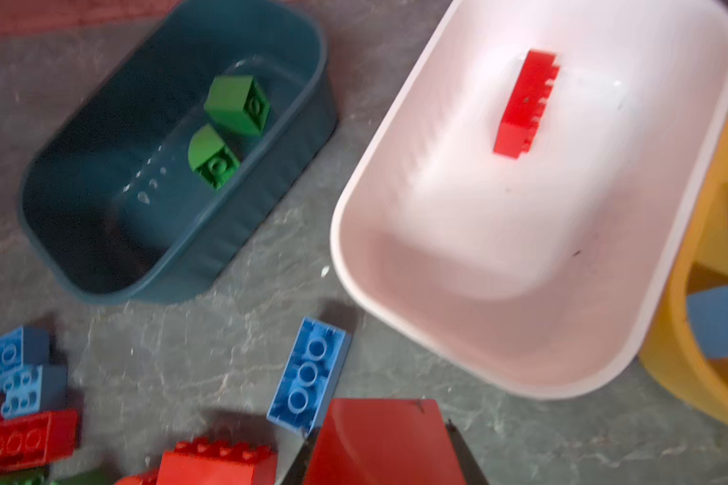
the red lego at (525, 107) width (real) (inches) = 1.0
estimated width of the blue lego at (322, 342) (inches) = 1.4
